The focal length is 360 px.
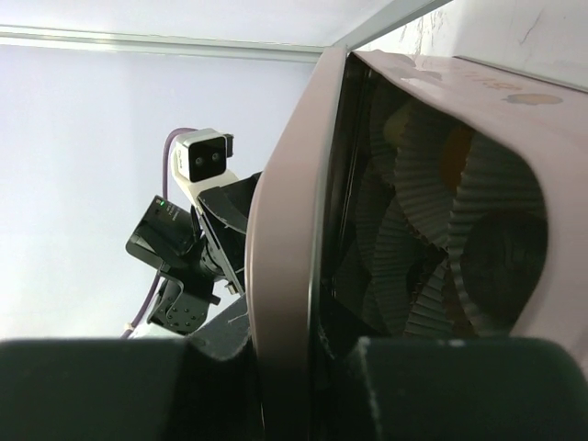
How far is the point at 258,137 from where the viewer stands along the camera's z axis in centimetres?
78.8

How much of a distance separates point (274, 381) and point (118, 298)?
37.15 inches

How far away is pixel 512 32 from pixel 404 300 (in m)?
0.132

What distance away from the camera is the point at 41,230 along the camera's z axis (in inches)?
32.23

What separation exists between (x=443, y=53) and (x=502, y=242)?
15.0 centimetres

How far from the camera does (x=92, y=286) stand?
875 millimetres

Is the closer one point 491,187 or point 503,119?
point 503,119

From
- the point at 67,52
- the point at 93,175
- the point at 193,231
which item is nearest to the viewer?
the point at 193,231

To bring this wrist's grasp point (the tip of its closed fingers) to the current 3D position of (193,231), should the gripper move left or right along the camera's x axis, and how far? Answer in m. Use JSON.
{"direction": "left", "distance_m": 0.105}

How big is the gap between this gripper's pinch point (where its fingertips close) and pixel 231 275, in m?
0.180

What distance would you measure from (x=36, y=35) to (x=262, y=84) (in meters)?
0.442

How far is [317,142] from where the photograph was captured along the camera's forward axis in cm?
8.4

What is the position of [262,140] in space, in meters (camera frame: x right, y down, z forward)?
(-0.067, -0.179, 0.790)

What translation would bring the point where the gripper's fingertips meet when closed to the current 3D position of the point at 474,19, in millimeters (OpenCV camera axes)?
(93, -121, 28)

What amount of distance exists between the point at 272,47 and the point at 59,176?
1.772 ft

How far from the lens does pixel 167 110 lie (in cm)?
75.6

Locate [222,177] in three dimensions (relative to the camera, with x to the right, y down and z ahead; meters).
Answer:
(-0.069, -0.044, 0.357)

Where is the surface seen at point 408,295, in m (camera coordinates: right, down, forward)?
(0.060, 0.039, 0.187)

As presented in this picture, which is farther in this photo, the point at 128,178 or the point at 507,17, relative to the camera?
the point at 128,178

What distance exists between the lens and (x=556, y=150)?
6.0cm

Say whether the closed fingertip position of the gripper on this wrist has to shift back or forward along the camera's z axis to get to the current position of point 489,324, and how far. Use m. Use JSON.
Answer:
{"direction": "back", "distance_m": 0.042}

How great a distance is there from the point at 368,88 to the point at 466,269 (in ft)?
0.427

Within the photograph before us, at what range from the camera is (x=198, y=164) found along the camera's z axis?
1.099 ft

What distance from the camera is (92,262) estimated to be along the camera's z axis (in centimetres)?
85.5

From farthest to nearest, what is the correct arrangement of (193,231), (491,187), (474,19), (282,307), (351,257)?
(193,231) > (351,257) > (474,19) > (491,187) > (282,307)

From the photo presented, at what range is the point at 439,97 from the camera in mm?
94

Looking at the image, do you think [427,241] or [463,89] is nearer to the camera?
[463,89]
